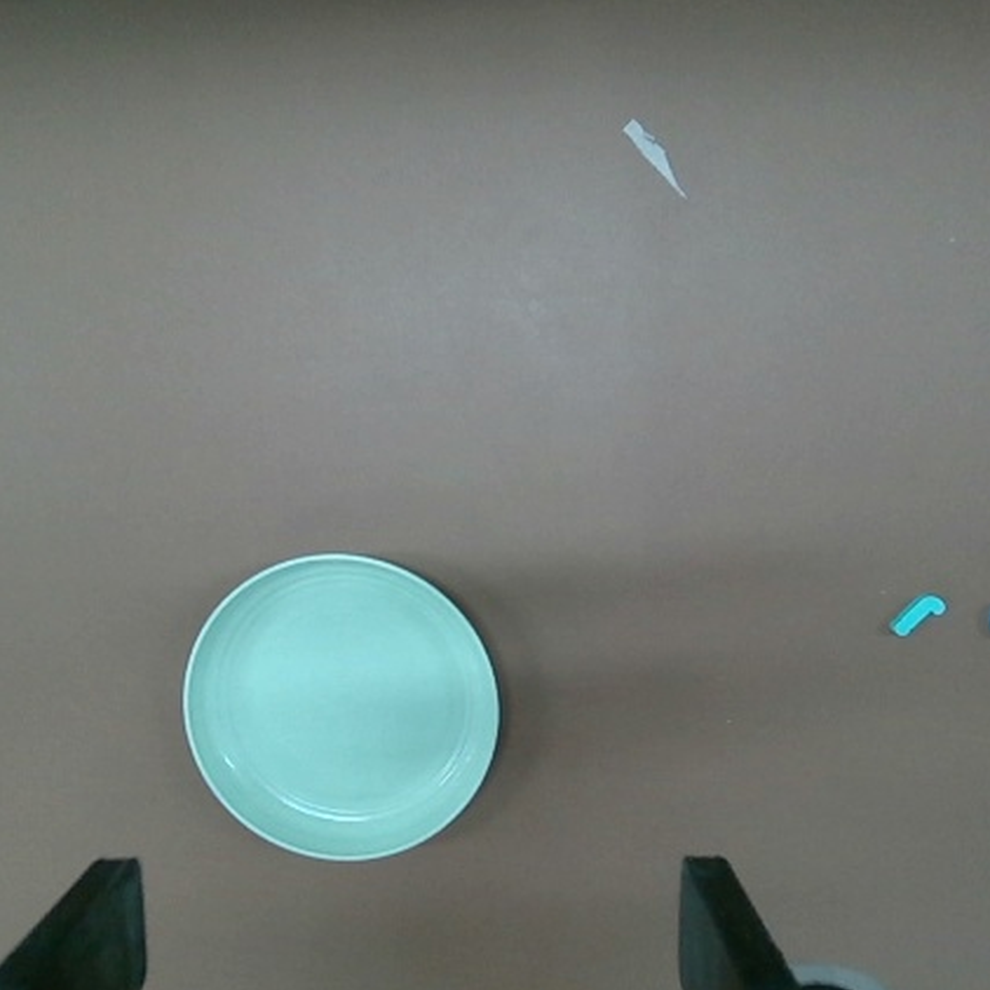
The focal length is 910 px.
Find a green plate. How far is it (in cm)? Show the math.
Position in the image: (341, 709)
Edges: (229, 595), (452, 818)
Apparent size = sqrt((452 - 229)**2 + (818 - 595)**2) = 315 px
True size ~ 19.7 cm
Depth = focal length * true size / apparent size = 910 * 19.7 / 315 = 56.9 cm
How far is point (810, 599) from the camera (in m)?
0.565
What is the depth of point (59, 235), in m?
0.563
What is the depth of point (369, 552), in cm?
57.9
